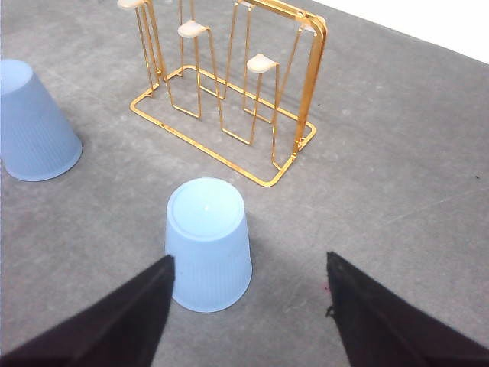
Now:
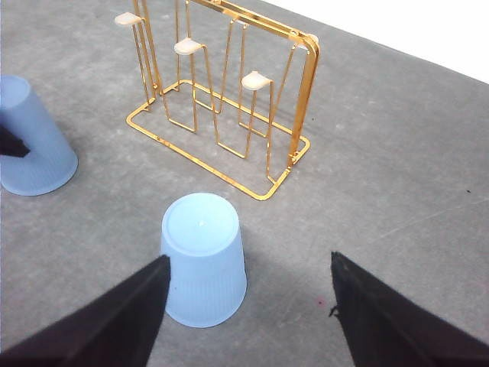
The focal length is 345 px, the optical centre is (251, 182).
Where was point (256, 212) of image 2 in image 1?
[261, 198]
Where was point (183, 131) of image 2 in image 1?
[188, 118]
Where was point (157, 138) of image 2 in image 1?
[161, 124]
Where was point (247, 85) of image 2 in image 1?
[252, 68]
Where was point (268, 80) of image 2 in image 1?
[274, 63]
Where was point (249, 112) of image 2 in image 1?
[254, 97]
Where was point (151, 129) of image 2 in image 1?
[155, 115]
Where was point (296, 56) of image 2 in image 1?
[303, 39]
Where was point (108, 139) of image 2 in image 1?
[112, 125]
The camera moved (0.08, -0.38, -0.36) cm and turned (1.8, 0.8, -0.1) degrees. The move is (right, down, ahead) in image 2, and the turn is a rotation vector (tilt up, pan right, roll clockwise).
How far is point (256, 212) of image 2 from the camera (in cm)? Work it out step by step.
Same point in image 1: (261, 198)
Lens distortion: small
With the camera's turn undone = (261, 198) rotated by (-1.8, -0.8, 0.1) degrees = (256, 209)
Shift in y = 209 - 212 = -3 px, too small to triangulate
Depth ~ 39.4 cm
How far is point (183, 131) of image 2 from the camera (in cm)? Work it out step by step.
Same point in image 1: (188, 118)
Lens distortion: small
With the camera's turn undone = (188, 118) rotated by (-1.8, -0.8, 0.1) degrees = (183, 129)
Shift in y = 129 - 131 = -2 px, too small to triangulate
Depth ~ 46.9 cm
